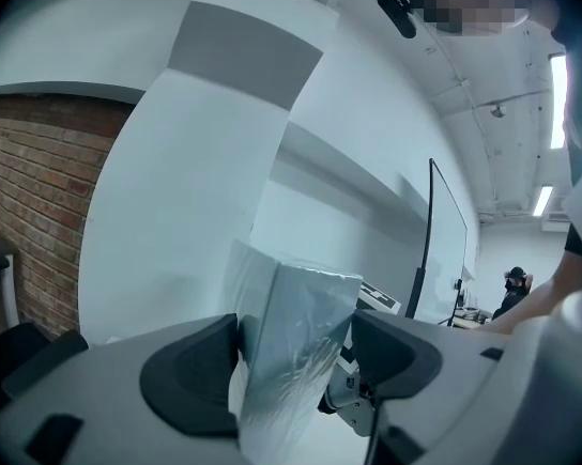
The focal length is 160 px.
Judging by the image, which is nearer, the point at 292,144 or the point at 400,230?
the point at 292,144

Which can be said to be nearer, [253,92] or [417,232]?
[253,92]

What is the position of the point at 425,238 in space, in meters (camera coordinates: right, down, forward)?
(1.149, 0.049, 1.143)

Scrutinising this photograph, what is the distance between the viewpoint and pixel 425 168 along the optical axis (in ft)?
2.931

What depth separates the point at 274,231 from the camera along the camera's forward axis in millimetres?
607

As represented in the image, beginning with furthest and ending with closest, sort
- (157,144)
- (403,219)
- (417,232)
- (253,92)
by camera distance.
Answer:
1. (417,232)
2. (403,219)
3. (253,92)
4. (157,144)

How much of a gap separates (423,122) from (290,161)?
1.345 metres

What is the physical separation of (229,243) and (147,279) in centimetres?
21.4

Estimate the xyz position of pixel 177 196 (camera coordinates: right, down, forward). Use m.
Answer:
(-0.257, -0.083, 0.318)

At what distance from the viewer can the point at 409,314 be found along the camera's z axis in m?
0.547

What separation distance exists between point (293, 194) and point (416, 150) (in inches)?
37.03

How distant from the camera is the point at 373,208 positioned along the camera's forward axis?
0.843 metres

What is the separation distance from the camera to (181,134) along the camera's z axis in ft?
1.031

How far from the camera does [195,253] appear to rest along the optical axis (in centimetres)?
33.5

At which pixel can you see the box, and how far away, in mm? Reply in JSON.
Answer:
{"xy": [297, 342], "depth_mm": 63}

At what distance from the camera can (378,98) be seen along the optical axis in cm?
68.7

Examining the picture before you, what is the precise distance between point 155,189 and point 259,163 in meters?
0.257

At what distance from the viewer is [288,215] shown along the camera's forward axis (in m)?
0.630
